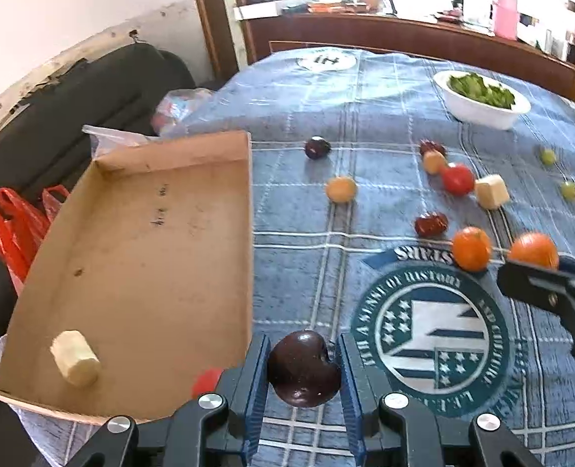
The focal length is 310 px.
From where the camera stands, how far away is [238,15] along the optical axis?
3.211 ft

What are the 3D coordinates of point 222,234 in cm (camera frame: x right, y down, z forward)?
(-5.7, 0.1, 26.7)

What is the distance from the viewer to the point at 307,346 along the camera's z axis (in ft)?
0.343

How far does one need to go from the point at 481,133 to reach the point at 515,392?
13.00 inches

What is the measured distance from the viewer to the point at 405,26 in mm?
707

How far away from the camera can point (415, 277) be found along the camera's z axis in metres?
0.217

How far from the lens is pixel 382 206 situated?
27.5cm

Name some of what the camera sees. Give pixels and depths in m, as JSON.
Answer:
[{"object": "pale banana chunk", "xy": [74, 358], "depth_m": 0.160}, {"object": "small red fruit", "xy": [207, 379], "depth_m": 0.159}, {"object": "cardboard tray", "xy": [142, 245], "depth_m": 0.265}, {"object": "dark purple plum", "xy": [303, 369], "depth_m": 0.099}]

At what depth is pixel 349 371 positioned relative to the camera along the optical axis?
0.297 feet

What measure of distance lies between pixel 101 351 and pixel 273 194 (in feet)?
0.703

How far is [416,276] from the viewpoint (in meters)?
0.218

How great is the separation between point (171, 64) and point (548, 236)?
137.2cm

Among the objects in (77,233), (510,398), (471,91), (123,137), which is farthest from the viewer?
(123,137)

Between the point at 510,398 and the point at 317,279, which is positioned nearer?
the point at 510,398

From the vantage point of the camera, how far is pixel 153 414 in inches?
6.33

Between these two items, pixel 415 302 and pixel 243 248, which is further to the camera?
pixel 243 248

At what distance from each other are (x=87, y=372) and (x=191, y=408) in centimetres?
15.7

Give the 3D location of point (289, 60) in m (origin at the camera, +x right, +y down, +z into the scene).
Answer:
(-0.001, -0.385, 0.610)
